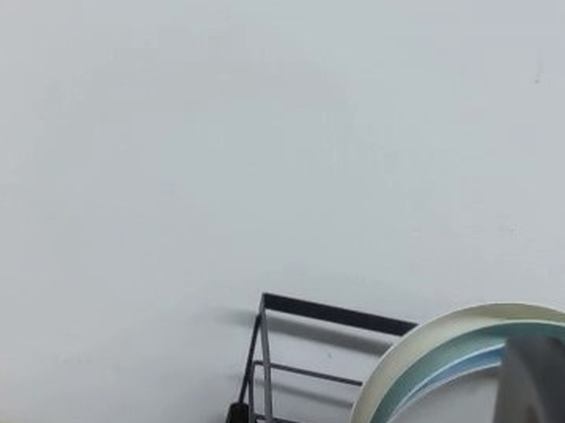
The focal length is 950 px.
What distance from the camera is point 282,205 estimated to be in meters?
0.700

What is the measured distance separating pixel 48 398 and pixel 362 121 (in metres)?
0.334

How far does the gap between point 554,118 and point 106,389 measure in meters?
0.397

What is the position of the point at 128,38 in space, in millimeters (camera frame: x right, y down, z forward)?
(-107, -121, 651)

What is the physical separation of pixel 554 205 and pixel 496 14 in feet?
0.484

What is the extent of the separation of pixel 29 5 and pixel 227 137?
167mm

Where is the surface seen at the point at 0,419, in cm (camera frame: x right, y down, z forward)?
(-22.7, 16.7, 76.1)

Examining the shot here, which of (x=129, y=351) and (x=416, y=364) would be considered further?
(x=129, y=351)

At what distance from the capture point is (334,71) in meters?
0.665

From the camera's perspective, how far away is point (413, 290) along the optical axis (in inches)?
28.73

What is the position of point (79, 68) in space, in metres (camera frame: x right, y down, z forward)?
(-0.143, -0.101, 0.657)

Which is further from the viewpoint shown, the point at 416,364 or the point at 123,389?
the point at 123,389

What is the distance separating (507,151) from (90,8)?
1.020ft

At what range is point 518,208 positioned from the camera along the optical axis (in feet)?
2.323

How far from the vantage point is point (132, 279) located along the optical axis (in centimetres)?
72.1

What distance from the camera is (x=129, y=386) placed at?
75.7 centimetres

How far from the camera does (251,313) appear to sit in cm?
73.5

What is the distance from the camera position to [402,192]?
2.298 ft

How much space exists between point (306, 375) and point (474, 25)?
0.975ft

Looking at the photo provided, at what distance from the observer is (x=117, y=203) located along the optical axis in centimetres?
69.6
